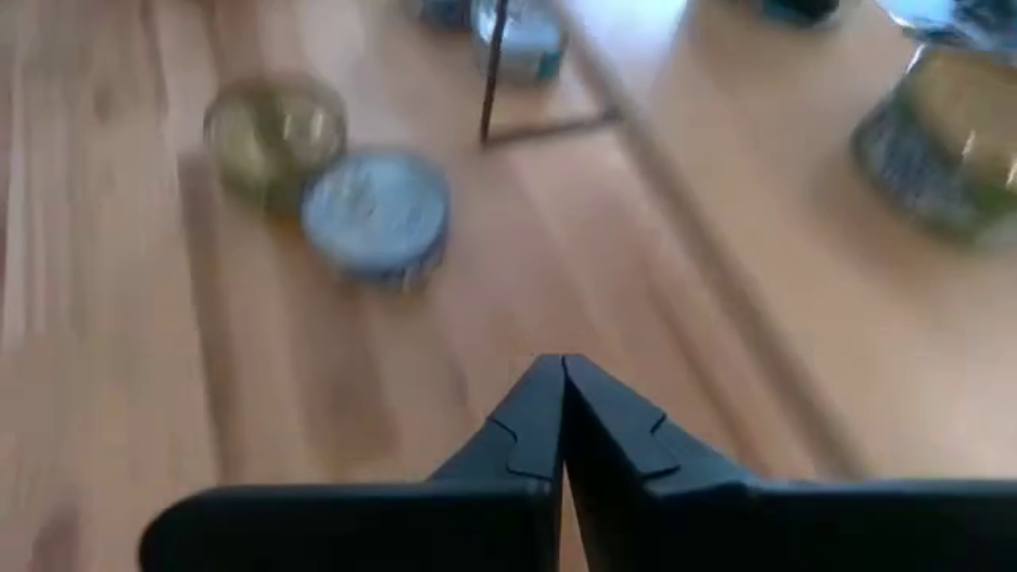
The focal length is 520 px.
Is a small rightward camera yaw a good way to centre the gold-lidded tin @ (274, 116)?
=> no
If the hand sits mid-frame, which side of it, left or right, has more room to spare because of the gold-lidded tin @ (274, 116)?
=> right
